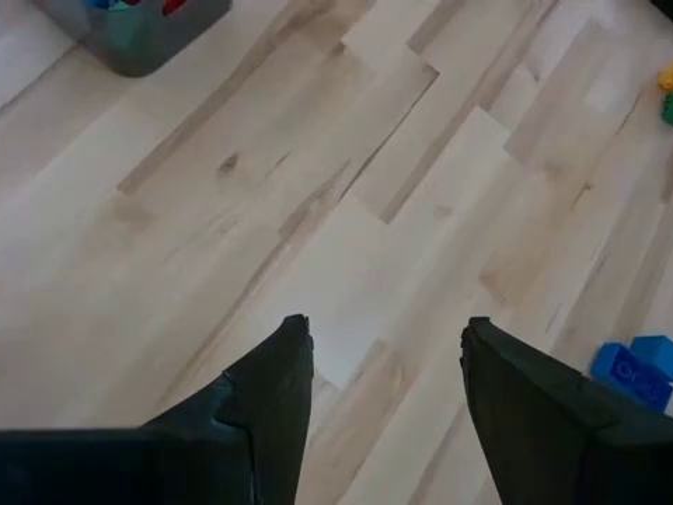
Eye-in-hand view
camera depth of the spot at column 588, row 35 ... 480 mm
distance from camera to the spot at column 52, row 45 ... 339 mm
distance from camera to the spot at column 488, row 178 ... 408 mm
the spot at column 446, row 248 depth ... 382 mm
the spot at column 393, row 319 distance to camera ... 357 mm
